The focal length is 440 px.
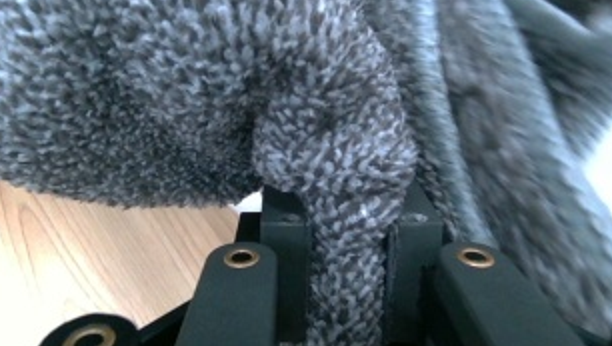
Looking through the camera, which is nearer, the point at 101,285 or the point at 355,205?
the point at 355,205

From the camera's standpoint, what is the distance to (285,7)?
64 mm

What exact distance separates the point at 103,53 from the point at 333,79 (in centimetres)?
4.6

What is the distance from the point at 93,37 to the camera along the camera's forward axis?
0.079 m

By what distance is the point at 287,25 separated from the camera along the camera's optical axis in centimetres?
6.5

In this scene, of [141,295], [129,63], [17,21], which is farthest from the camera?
[141,295]

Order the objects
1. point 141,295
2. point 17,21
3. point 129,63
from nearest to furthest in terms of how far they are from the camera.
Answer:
point 17,21
point 129,63
point 141,295

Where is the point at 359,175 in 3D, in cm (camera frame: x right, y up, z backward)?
(0.9, 0.0, -7.6)

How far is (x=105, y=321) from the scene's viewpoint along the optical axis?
0.199 ft

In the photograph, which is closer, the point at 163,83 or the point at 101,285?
the point at 163,83

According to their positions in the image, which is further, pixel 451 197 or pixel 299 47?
pixel 451 197

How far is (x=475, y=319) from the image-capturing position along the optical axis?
59mm

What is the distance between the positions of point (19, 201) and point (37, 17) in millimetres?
197

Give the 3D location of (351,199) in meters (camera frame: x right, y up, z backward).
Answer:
(0.008, -0.005, -0.077)

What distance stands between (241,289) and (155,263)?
0.152m

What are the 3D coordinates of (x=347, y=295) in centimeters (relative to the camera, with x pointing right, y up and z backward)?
(0.7, -2.2, -8.0)

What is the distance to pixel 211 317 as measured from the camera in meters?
0.058

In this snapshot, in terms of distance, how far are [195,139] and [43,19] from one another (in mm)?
31

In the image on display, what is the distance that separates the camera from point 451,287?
0.067 meters

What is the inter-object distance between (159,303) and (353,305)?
0.140m

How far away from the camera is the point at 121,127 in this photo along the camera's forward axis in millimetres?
79

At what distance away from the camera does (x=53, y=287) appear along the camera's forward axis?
0.663 ft

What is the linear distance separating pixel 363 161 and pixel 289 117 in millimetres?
15
